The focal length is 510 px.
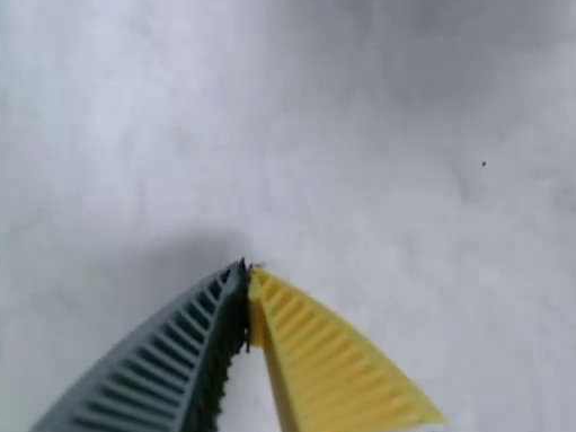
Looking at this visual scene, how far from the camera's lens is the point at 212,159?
146 mm

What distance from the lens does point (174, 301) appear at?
11.0 cm

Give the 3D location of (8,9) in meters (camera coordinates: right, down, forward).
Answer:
(-0.086, -0.063, 0.153)

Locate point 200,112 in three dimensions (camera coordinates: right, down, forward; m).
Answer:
(-0.026, -0.030, 0.147)

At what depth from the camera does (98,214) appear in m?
0.146

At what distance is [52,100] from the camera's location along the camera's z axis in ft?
0.492

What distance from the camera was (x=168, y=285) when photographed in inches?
5.66

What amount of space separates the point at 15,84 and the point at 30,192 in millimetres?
34

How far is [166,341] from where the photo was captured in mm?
97

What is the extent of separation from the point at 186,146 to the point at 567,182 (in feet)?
0.348

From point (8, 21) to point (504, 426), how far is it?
0.182 meters

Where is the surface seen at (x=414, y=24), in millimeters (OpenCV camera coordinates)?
(36, -55, 145)

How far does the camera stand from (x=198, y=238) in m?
0.144

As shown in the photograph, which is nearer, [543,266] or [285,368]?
[285,368]

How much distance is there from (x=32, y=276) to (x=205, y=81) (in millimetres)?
75

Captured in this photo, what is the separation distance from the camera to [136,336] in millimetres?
99

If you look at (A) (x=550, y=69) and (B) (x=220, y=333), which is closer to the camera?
(B) (x=220, y=333)

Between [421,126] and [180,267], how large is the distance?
78 mm

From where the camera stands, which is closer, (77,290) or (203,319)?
(203,319)

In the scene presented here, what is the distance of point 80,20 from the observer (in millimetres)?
151

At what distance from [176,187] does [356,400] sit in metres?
0.083
